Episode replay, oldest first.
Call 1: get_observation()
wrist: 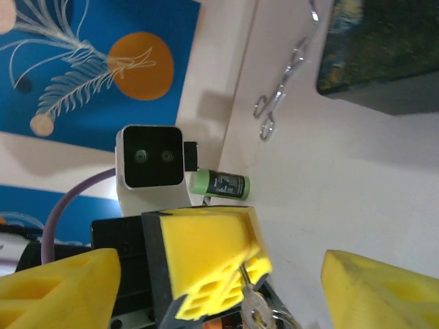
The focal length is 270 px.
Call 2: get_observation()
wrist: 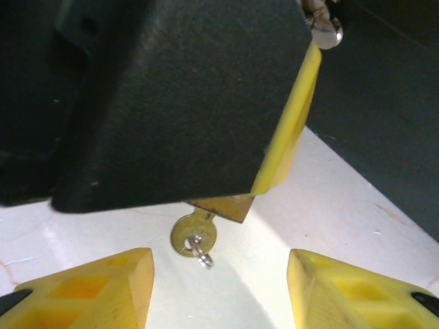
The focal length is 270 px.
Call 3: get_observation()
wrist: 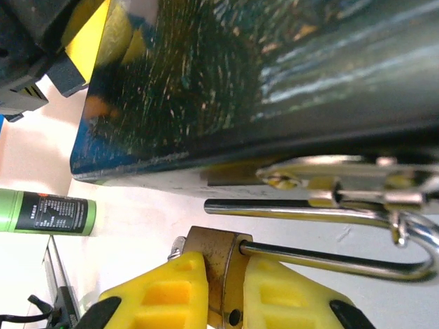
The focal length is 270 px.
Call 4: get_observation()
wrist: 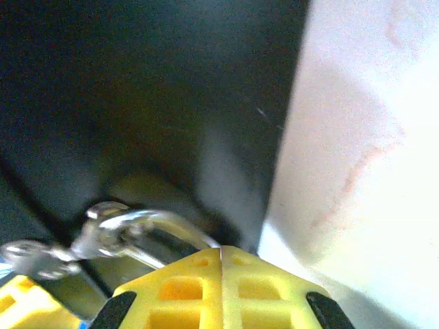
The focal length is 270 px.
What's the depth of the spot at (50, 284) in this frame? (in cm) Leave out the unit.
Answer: 9.4
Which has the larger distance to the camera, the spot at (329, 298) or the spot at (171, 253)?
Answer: spot at (171, 253)
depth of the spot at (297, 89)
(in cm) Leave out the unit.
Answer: 7.0
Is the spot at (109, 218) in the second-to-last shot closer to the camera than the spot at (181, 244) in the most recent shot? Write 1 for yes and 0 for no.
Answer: 0
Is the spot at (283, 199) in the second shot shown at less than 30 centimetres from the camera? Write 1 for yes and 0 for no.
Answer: 1
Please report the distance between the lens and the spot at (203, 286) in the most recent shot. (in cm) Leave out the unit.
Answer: 6.8
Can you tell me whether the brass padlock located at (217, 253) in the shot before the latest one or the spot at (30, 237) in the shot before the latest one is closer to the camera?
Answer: brass padlock located at (217, 253) in the shot before the latest one
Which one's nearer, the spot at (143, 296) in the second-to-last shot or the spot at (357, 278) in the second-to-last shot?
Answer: spot at (143, 296) in the second-to-last shot
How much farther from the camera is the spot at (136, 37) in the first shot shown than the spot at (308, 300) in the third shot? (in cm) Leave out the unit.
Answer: 59.2
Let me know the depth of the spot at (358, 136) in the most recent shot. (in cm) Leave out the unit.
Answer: 5.5
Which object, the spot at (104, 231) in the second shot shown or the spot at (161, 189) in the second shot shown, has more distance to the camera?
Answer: spot at (104, 231) in the second shot shown
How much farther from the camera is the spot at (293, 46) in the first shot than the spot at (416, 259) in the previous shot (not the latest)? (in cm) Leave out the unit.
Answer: 37.7
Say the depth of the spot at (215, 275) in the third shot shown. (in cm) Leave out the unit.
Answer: 7.7
